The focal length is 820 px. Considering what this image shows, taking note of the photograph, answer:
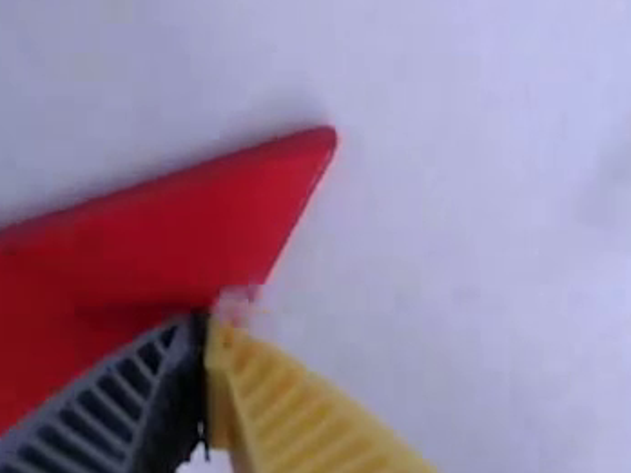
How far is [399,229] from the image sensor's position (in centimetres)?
12.9

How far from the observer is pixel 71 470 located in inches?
3.61

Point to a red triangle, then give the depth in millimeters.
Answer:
(51, 279), 123 millimeters

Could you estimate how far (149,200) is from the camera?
0.121 metres

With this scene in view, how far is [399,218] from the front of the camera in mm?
128

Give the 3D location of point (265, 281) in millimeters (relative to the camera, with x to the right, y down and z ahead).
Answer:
(-8, 7, 130)

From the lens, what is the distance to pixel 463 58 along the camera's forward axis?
118 millimetres

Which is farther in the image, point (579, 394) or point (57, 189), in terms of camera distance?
point (579, 394)

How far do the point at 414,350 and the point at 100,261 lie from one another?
0.176 ft

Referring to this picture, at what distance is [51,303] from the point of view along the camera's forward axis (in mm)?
125

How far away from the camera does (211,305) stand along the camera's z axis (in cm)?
12.8

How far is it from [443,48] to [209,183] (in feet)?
0.128

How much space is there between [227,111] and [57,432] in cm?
5.1

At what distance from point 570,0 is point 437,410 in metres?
0.070

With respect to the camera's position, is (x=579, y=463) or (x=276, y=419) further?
(x=579, y=463)

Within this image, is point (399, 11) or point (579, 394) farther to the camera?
point (579, 394)

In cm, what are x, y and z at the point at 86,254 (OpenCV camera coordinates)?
(-3.5, 0.3, 12.2)

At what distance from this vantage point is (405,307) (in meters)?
0.135
